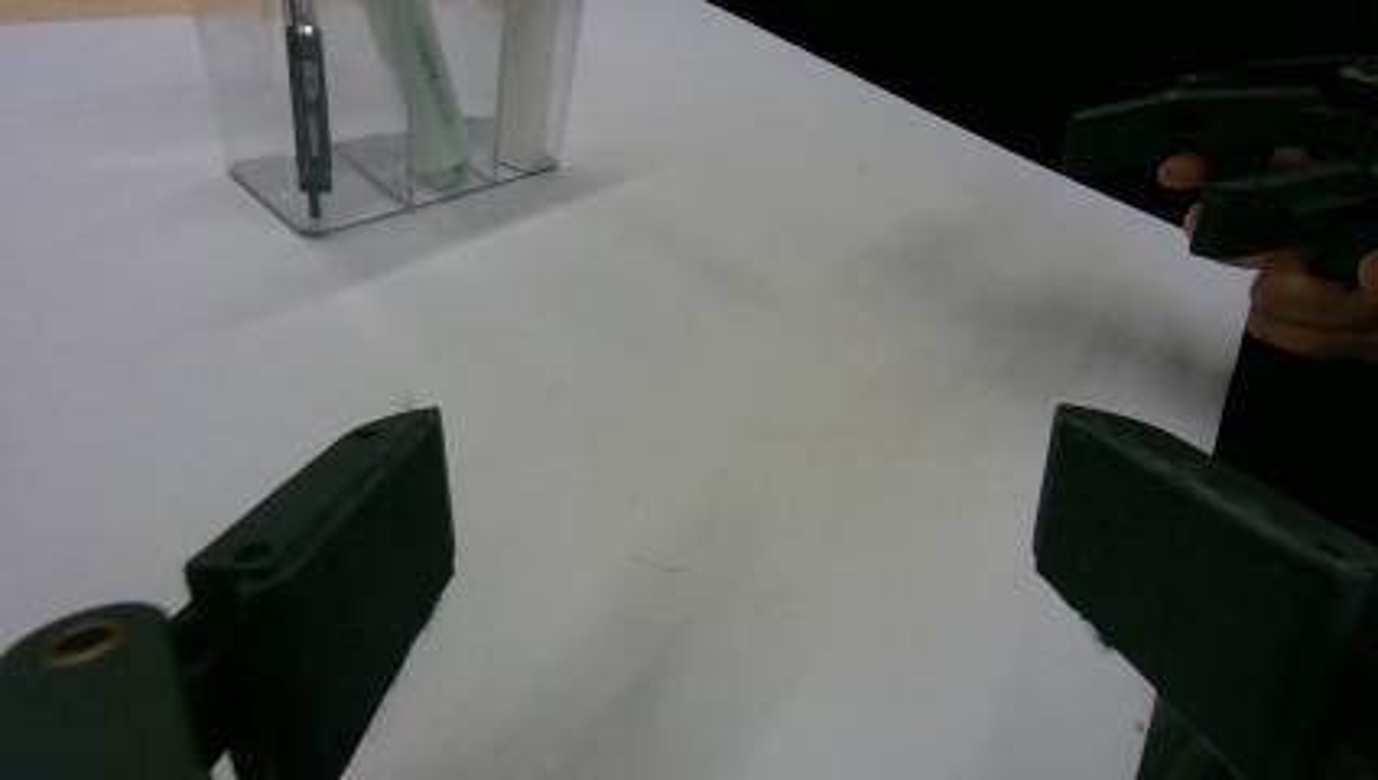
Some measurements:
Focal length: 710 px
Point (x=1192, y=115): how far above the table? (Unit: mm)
106
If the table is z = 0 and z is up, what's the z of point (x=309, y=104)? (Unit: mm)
50
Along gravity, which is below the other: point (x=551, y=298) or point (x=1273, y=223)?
point (x=551, y=298)
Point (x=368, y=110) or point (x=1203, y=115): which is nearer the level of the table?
point (x=368, y=110)
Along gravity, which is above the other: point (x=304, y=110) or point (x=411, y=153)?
point (x=304, y=110)
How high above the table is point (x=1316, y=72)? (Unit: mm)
129
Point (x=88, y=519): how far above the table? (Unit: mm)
0
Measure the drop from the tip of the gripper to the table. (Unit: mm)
83
